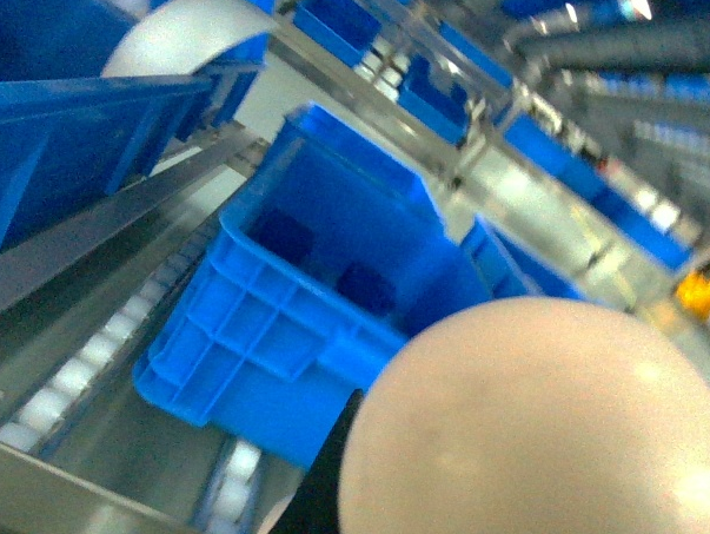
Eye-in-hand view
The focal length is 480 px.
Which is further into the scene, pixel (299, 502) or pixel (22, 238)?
pixel (22, 238)
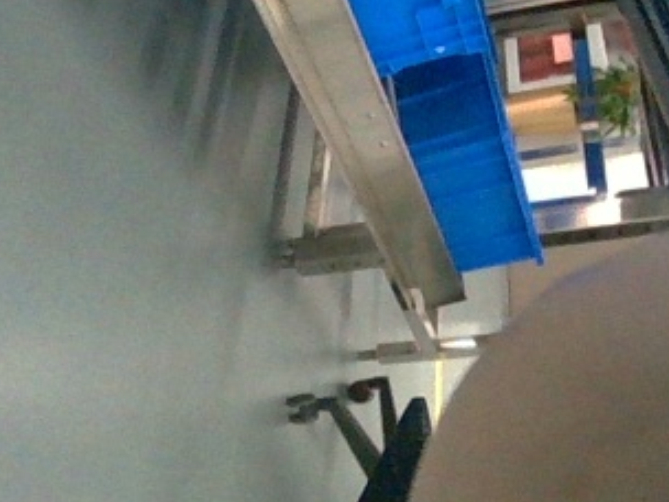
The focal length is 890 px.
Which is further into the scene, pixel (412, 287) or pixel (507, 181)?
pixel (412, 287)
